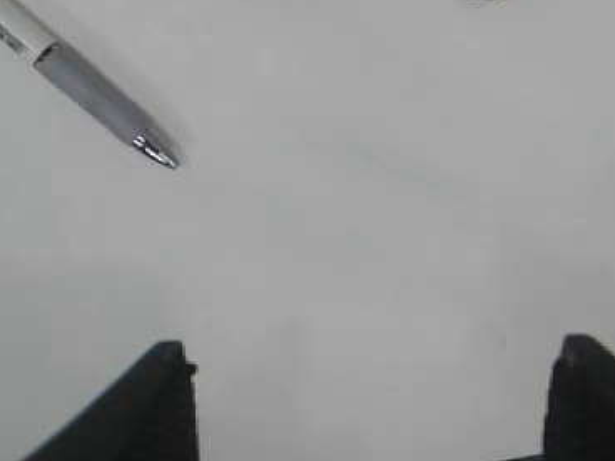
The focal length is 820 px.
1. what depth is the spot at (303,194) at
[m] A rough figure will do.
0.29 metres.
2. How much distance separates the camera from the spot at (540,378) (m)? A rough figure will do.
0.30 metres.
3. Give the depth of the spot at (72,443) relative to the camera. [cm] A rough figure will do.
9 centimetres.
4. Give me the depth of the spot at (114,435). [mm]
93 millimetres.
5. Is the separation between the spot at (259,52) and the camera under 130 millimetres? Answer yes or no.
No.
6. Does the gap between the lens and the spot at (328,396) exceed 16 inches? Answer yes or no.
No.
